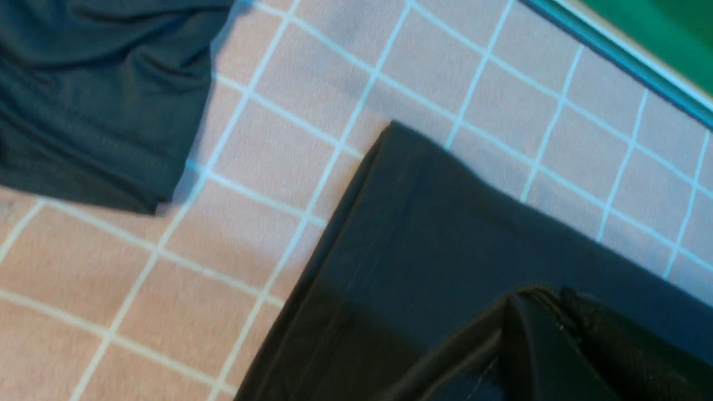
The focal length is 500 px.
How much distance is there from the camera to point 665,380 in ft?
0.282

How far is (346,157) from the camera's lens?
23.5 centimetres

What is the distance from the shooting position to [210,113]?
8.69 inches

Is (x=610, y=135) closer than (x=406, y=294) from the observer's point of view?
No

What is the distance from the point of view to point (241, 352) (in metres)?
0.213

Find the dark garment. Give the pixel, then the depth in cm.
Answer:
(94, 94), 20.4 cm

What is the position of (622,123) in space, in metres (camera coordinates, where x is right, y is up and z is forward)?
(0.145, 0.046, 0.278)

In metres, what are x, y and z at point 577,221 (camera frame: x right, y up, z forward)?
(0.115, -0.008, 0.265)

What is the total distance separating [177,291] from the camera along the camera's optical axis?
0.210 meters

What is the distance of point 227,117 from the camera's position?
0.729ft

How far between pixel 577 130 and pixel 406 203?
10.8 centimetres

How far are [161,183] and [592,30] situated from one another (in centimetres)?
23.7

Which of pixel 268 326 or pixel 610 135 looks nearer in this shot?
pixel 268 326

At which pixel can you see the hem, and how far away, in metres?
(377, 200), 0.233 metres

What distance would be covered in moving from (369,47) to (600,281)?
0.545 feet

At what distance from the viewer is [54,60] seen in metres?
0.197

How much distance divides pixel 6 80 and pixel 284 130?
0.355ft

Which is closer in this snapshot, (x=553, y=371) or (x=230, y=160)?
(x=553, y=371)

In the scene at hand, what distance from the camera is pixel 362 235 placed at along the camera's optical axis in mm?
230
